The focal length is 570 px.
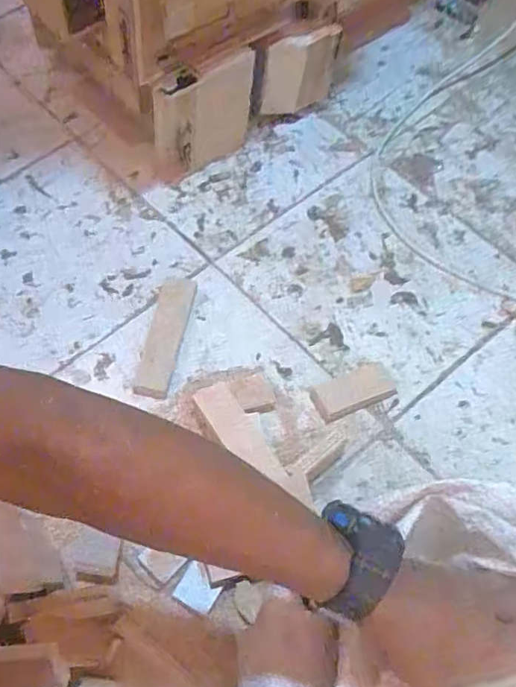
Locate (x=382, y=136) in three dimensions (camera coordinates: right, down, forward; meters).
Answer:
(0.167, -0.280, 0.900)

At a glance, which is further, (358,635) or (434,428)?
(434,428)

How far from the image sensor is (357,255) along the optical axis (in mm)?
779

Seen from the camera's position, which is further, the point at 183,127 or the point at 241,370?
the point at 183,127

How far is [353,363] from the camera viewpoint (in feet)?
2.286

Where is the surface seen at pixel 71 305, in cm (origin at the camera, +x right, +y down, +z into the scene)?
(-24.0, -4.1, 71.3)

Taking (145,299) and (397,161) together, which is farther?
(397,161)

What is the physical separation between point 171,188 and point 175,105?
10.4 centimetres

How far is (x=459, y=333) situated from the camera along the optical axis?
729 mm

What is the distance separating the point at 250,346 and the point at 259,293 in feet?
0.256

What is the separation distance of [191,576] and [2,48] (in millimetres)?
863

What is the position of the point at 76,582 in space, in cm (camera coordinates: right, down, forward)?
(-17.9, 23.6, 51.0)

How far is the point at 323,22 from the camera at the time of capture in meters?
0.820

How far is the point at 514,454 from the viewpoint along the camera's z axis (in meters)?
0.654

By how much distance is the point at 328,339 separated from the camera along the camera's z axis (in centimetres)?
70.9

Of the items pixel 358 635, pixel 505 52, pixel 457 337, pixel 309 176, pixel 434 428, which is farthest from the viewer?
pixel 505 52

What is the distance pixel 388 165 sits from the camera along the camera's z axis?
86.4cm

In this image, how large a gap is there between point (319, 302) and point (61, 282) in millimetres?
326

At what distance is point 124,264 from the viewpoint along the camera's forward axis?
743mm

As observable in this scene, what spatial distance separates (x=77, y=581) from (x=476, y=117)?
0.838 meters

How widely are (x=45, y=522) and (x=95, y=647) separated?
0.131m

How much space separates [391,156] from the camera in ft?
2.868

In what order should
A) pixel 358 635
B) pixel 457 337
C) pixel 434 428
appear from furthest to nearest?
pixel 457 337 → pixel 434 428 → pixel 358 635
